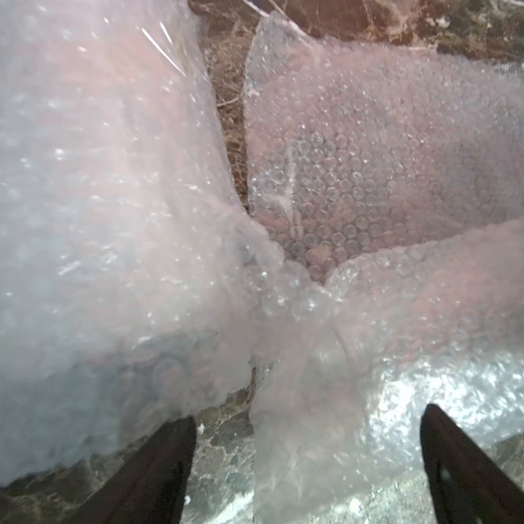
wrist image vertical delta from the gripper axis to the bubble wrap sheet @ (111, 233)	up 5 centimeters
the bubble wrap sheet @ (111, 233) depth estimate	9 centimeters
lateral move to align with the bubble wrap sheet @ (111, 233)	left 6 centimeters
